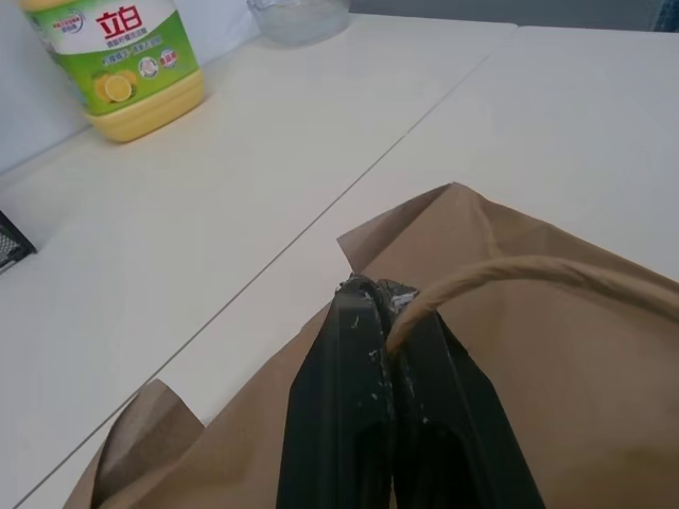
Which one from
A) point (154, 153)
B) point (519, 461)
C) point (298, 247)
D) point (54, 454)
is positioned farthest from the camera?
point (154, 153)

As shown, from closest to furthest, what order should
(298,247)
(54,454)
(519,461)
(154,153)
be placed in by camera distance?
1. (519,461)
2. (54,454)
3. (298,247)
4. (154,153)

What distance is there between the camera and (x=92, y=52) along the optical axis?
42.5cm

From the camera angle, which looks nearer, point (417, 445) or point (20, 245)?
point (417, 445)

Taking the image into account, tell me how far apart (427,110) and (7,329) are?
0.410m

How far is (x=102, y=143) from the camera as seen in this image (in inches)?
20.22

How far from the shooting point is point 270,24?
0.615m

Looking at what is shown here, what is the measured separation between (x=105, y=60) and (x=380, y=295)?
487mm

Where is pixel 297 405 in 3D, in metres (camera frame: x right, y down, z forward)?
(-0.006, 0.022, 0.061)

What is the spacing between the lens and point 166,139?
19.39 inches

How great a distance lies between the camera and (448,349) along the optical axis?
0.066 meters

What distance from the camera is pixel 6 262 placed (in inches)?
14.38

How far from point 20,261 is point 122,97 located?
211mm

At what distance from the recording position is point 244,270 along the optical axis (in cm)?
30.9

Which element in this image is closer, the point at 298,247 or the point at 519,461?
the point at 519,461

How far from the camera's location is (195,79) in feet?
1.701

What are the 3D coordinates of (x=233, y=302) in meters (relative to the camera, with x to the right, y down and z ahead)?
(-0.073, 0.032, 0.289)

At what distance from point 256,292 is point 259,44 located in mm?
539

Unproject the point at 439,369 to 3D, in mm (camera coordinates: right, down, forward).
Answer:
(15, 17, 63)

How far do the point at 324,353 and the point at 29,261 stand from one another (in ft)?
1.342

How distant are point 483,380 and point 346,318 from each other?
24 millimetres

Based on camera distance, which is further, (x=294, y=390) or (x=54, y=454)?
(x=54, y=454)

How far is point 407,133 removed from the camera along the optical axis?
398 millimetres
